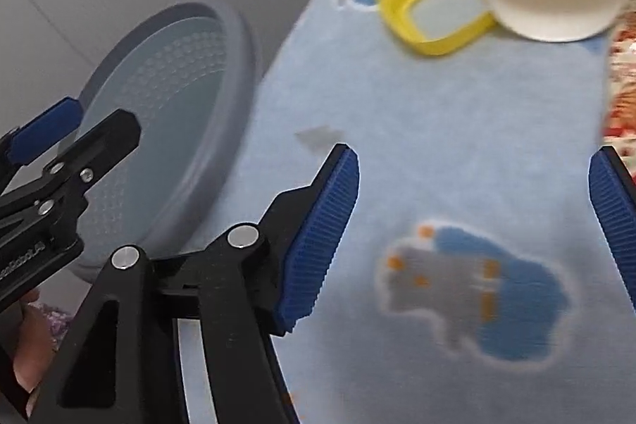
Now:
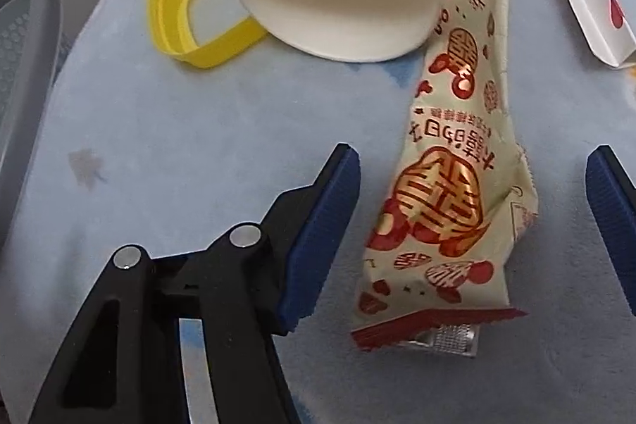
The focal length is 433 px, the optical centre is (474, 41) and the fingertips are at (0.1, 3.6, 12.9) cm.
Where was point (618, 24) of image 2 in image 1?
out of view
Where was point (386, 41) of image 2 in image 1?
[588, 26]
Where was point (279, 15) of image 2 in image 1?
[513, 15]
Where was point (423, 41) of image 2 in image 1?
[612, 23]
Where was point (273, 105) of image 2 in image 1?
[505, 74]
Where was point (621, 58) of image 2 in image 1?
out of view
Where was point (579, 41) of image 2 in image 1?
out of view
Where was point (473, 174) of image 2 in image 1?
out of view
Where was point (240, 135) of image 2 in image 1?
[482, 96]
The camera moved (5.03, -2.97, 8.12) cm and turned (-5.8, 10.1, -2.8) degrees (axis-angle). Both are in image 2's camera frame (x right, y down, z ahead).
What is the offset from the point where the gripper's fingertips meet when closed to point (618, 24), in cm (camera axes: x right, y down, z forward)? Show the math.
Same point in image 1: out of view, so can't triangulate
Estimated depth ~ 14.2 cm
Right of the camera ~ 4.9 cm
Down from the camera ~ -0.6 cm
Offset = (right, down, depth) - fingertips = (4.9, -0.6, 14.2) - (0.1, 3.6, 12.9) = (4.8, -4.2, 1.3) cm
Would closing now pinch that exact spot? no
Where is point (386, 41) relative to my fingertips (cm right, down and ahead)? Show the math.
Same point in image 1: (588, 26)
Lens distortion: small
With the camera's turn undone = (588, 26) rotated by (5.8, -10.1, 2.8) degrees = (511, -14)
Parallax in x = 511 - 386 = 125 px
Pixels from centre = 511 - 474 = 37 px
Depth = (focal length * move right - pixels from centre * move ahead) / parallax = (433 * 5.03 - 37 * 8.12) / 125 = (2177.99 - 300.44) / 125 = 1877.55 / 125 = 15.0 cm
Right of the camera = (x - centre x) * depth / focal length = (386 - 474) * 15.0 / 433 = -3.0 cm
Down from the camera = (y - centre y) * depth / focal length = (41 - 41) * 15.0 / 433 = 0.0 cm
Offset = (right, down, depth) - fingertips = (-3.0, 0.0, 15.0) - (0.1, 3.6, 12.9) = (-3.1, -3.6, 2.1) cm
Would closing now pinch that exact spot? no
